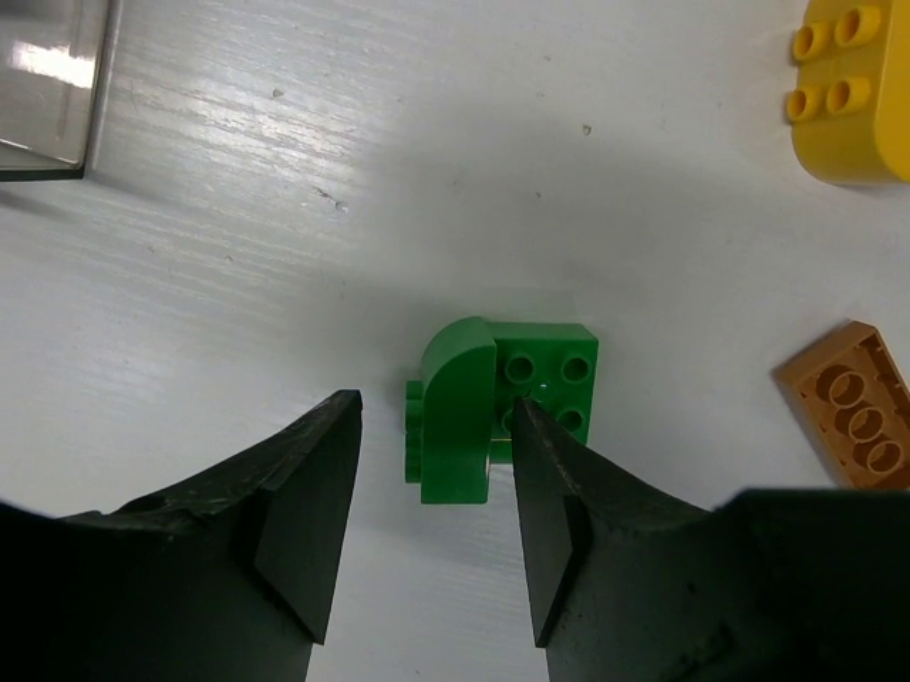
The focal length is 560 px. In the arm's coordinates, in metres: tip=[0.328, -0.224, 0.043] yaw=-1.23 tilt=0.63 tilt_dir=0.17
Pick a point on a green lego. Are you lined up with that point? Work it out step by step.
Green lego: pixel (481, 363)
Going straight down, the gripper lands at: (430, 400)
Offset right in the image ≈ 0.013 m
Offset up in the image ≈ 0.011 m
Image right, in the arm's axes = (cos(yaw), sin(yaw)) = (cos(-1.23), sin(-1.23)) = (0.334, -0.942)
Image up, in the arm's axes = (-sin(yaw), cos(yaw)) = (0.942, 0.334)
Move = offset right · image right + offset up · image up = 0.013 · (0.334, -0.942) + 0.011 · (0.942, 0.334) = (0.015, -0.009) m
Target = tip + move = (0.328, -0.224) + (0.015, -0.009) = (0.343, -0.233) m
Distance to move = √(0.015² + (-0.009)²) = 0.017 m
Lined up (within 0.02 m)? 0.017 < 0.02, so yes
